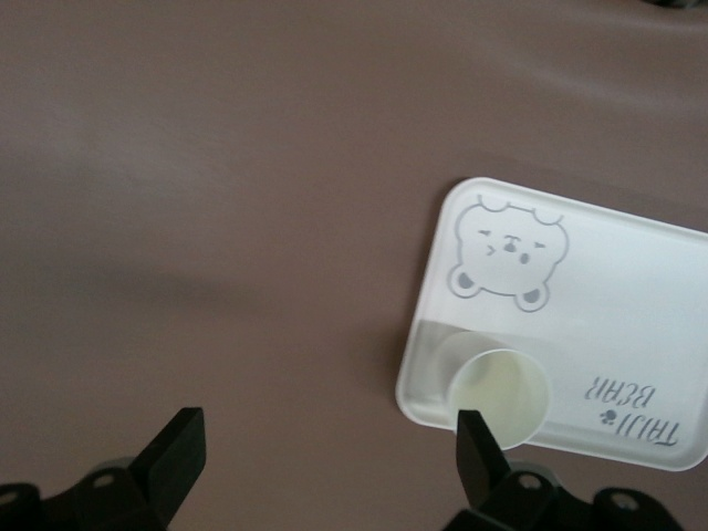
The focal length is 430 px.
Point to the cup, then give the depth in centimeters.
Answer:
(498, 396), 36.8 centimeters

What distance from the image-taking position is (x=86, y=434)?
1.216ft

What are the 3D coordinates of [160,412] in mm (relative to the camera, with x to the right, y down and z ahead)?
(-172, 124, 372)

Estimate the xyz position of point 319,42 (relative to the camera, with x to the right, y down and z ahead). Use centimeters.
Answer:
(-3.1, -18.2, 34.0)

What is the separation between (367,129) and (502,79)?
0.120 m

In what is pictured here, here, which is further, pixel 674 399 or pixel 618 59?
pixel 674 399

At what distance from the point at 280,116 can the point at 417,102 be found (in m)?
0.113

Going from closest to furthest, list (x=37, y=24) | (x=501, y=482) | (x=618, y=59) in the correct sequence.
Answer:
1. (x=501, y=482)
2. (x=37, y=24)
3. (x=618, y=59)

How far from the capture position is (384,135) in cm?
35.3

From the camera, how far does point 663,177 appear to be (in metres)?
0.373

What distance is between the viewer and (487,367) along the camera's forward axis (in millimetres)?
372

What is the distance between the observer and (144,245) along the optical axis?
35.2 centimetres

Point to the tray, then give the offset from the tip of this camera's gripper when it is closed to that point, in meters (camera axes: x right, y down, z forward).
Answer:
(618,288), offset (0.245, -0.046, 0.217)

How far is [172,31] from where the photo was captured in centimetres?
33.2

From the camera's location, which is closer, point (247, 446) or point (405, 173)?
point (405, 173)

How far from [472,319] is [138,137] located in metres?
0.316

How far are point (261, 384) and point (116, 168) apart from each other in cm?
21.5

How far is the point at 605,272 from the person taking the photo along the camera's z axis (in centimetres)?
37.8

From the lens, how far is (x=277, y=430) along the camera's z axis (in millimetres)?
381
